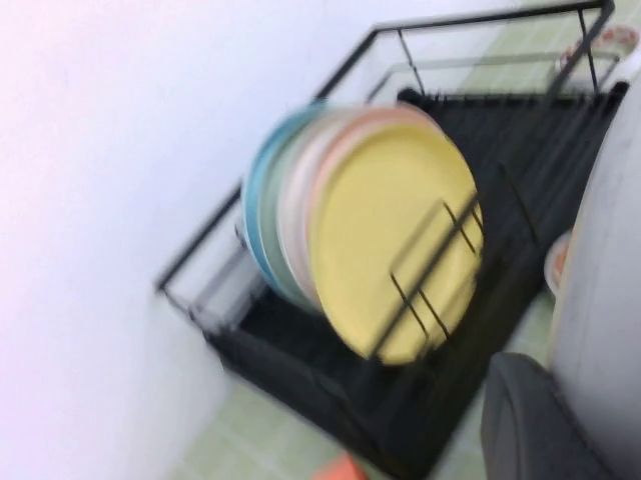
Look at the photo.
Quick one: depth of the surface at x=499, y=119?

About 69.9 cm.

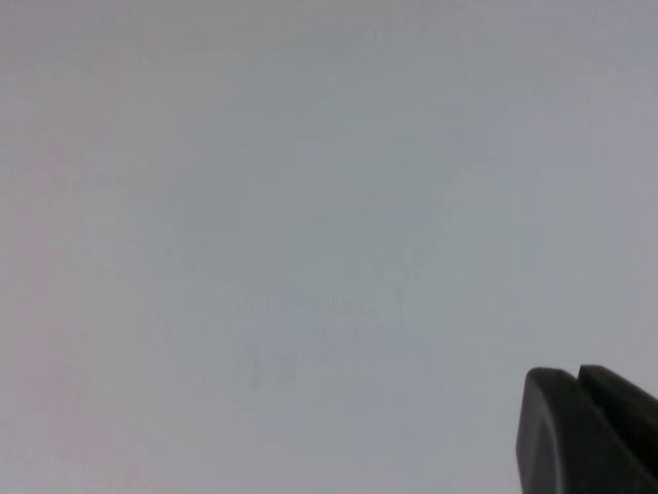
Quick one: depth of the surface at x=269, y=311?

About 56.1 cm.

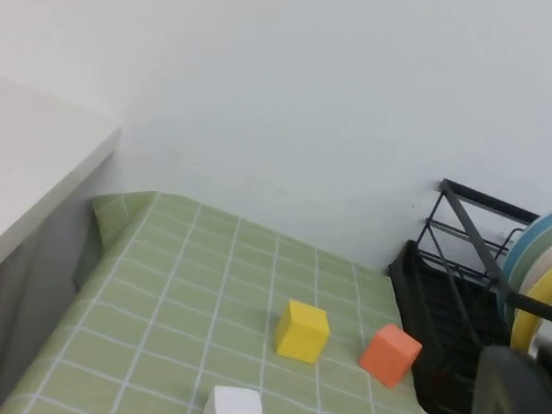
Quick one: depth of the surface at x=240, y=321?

About 62.1 cm.

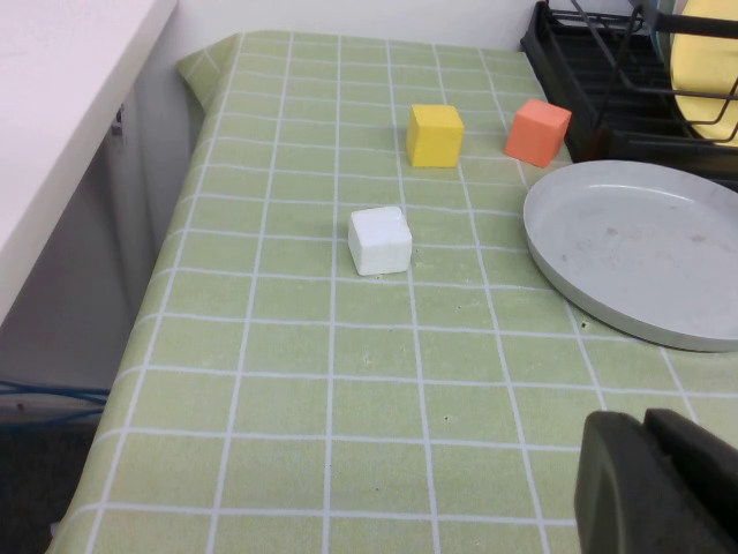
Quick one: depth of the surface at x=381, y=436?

About 35.9 cm.

